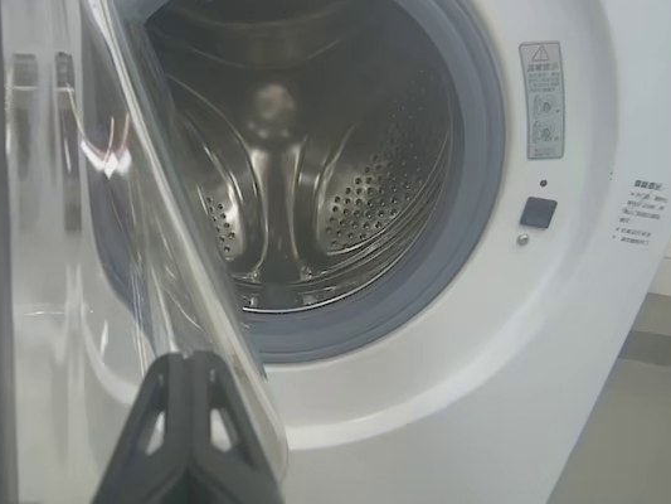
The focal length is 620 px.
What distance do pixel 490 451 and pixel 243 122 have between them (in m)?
0.34

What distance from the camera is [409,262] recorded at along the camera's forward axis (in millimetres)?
498

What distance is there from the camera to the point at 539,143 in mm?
468

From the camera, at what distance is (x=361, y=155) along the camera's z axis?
484 mm

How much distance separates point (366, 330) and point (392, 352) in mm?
31

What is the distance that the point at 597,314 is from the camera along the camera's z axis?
1.656 ft

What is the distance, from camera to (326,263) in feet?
1.70

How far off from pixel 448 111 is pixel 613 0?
0.12 meters

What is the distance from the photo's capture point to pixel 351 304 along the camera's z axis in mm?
513

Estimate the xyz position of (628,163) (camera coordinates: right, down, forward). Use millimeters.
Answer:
(195, -60, 461)

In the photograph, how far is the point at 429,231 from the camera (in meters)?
0.49

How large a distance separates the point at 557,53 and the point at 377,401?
11.78 inches

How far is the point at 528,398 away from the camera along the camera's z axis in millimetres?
530

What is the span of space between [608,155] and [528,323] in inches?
5.35

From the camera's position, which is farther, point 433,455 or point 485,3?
point 433,455

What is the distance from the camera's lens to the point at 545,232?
0.49 metres

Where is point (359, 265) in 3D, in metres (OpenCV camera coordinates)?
(0.018, 0.012, 0.512)

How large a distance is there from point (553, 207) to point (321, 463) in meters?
0.28

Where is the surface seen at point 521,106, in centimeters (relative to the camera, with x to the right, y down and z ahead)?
(12.6, -10.0, 45.7)
